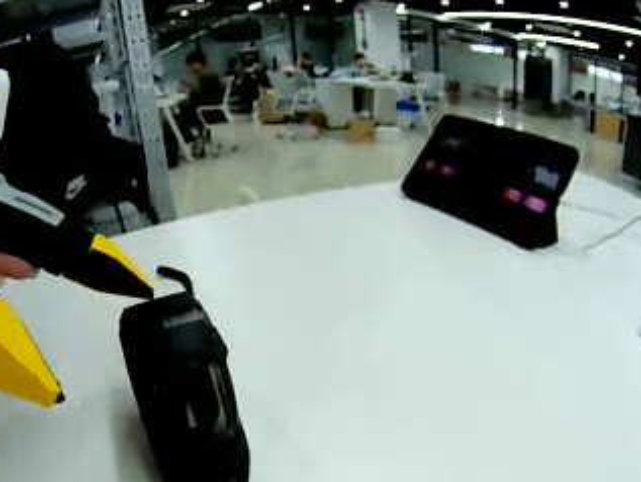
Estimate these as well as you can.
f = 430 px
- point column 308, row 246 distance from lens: 18.4 in.
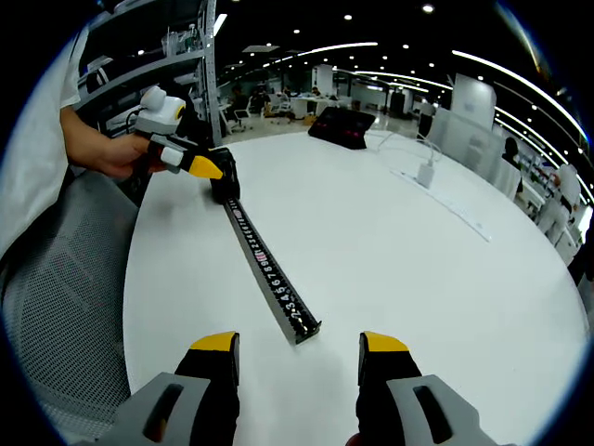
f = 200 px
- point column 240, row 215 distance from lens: 10.9 in.
